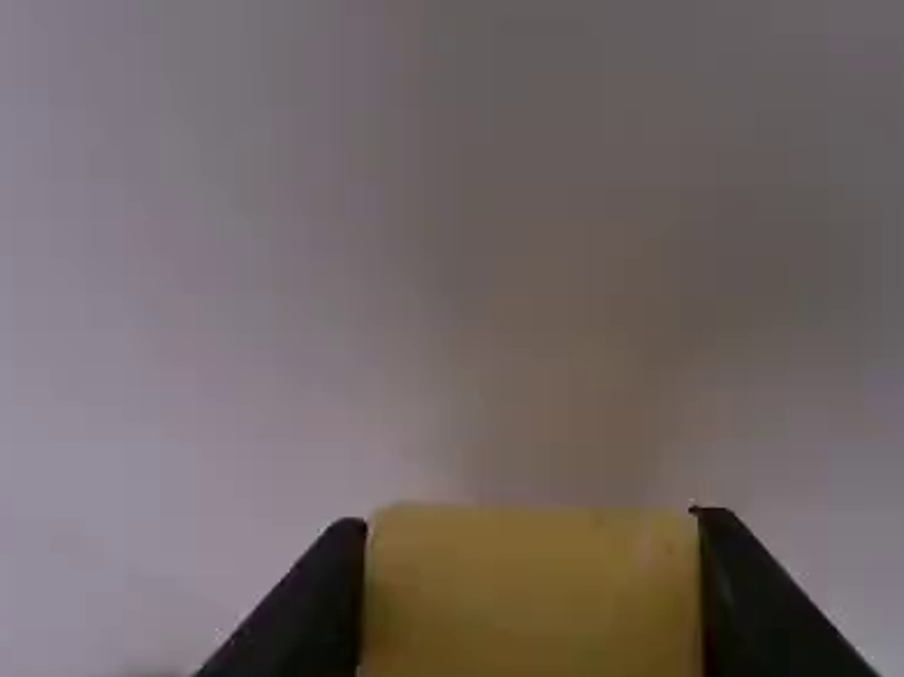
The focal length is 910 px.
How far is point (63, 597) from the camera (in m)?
0.16
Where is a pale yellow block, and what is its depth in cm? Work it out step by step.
Pixel: (534, 636)
Endpoints: (365, 641), (698, 641)
Size in the image = 698 - 365 = 333 px
True size: about 3.1 cm
Depth = focal length * true size / size in the image = 910 * 3.1 / 333 = 8.5 cm
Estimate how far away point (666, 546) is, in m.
0.09
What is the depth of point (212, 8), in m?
0.10
